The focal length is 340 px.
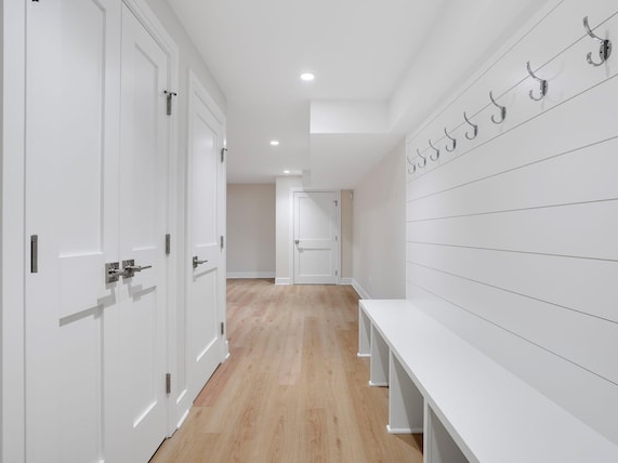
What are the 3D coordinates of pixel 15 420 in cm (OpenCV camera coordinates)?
(-75, 48, 89)

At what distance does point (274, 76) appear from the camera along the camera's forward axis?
2641 millimetres

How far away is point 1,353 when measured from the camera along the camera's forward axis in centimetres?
85

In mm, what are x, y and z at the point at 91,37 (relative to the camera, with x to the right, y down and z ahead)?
(-761, -679, 1216)

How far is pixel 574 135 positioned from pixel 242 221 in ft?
24.8

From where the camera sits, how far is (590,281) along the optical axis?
1.03 meters

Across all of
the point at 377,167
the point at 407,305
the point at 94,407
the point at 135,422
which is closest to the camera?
the point at 94,407

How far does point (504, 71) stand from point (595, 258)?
95 centimetres

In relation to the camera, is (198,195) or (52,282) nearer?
(52,282)

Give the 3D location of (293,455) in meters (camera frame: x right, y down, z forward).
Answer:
(-0.08, 1.12, 1.72)

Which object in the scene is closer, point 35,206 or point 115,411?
point 35,206

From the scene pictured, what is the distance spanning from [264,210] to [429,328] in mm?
6451

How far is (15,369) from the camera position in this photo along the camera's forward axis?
889 millimetres

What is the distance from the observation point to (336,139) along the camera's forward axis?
326 centimetres

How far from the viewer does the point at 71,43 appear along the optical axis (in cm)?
112

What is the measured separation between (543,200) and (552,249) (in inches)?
7.0

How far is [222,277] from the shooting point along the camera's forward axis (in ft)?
9.63

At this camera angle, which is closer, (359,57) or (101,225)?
(101,225)

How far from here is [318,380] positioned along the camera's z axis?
2.59 metres

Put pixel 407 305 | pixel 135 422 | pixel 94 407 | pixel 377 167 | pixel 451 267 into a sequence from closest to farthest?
pixel 94 407 < pixel 135 422 < pixel 451 267 < pixel 407 305 < pixel 377 167

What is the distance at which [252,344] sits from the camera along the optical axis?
11.3ft

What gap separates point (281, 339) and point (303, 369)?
2.76 feet

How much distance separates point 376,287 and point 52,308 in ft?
13.3
